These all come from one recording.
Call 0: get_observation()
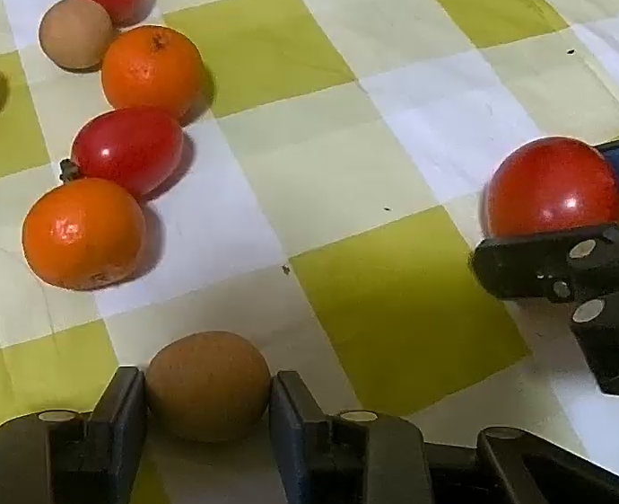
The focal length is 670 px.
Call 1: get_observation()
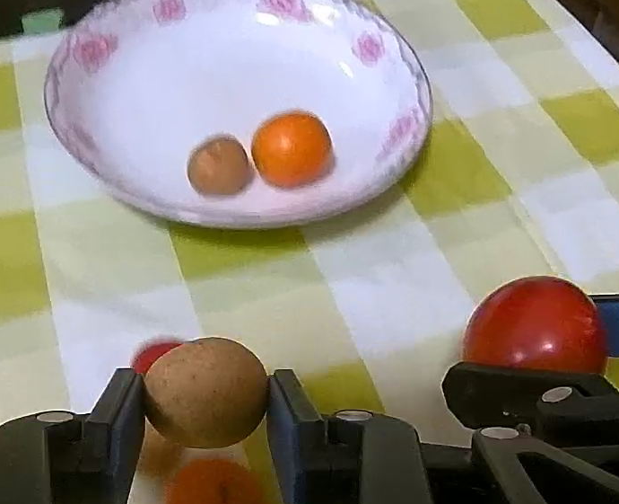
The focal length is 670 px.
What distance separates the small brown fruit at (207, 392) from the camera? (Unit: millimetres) 142 millimeters
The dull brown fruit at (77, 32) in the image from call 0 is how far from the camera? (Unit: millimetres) 206 millimeters
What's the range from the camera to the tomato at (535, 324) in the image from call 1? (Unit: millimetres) 171 millimeters
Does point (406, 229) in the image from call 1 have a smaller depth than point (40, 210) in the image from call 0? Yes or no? no
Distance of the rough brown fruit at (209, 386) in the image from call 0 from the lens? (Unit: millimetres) 144 millimeters
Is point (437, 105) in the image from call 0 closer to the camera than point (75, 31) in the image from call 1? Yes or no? yes
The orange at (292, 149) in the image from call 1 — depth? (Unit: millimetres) 283 millimeters
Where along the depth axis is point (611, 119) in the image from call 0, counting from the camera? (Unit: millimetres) 250 millimeters
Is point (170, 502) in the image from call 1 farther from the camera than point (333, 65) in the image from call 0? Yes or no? no
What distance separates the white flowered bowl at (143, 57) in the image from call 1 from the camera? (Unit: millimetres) 338 millimeters
